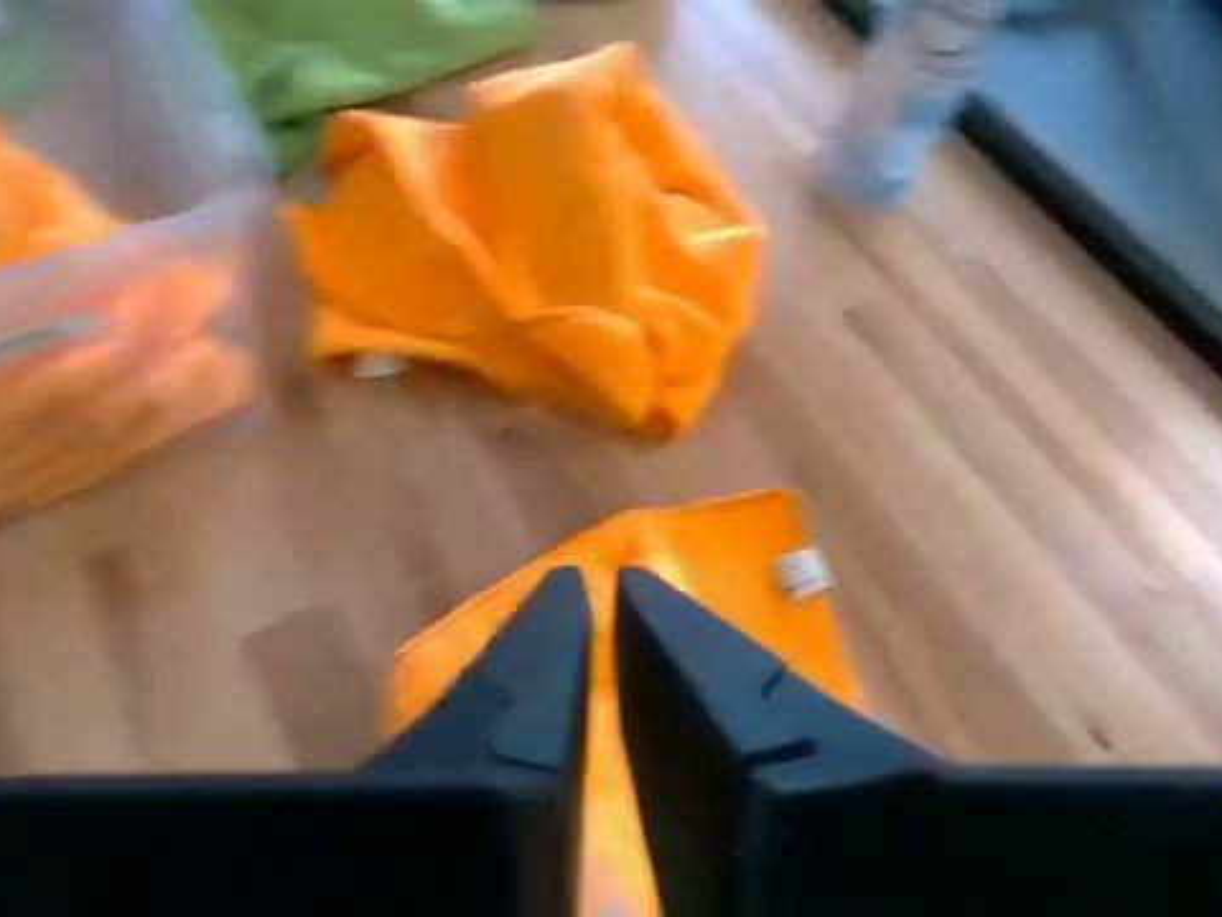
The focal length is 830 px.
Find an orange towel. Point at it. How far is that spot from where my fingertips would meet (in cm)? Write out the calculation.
Where the fingertips would meet: pixel (613, 602), depth: about 10.9 cm
Orange towel: pixel (530, 240), depth: about 43.1 cm
Forward = object depth - fingertip depth = 43.1 - 10.9 = 32.2 cm
Right of the fingertips: about -1.2 cm
Down from the fingertips: about -13.3 cm
Straight-line distance = sqrt(forward^2 + right^2 + down^2) = sqrt(32.2^2 + (-1.2)^2 + (-13.3)^2) = 34.9 cm
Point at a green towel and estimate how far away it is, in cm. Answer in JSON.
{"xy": [322, 54], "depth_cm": 49.2}
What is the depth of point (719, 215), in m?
0.471
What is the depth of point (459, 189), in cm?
45.7
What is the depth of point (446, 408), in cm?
41.1
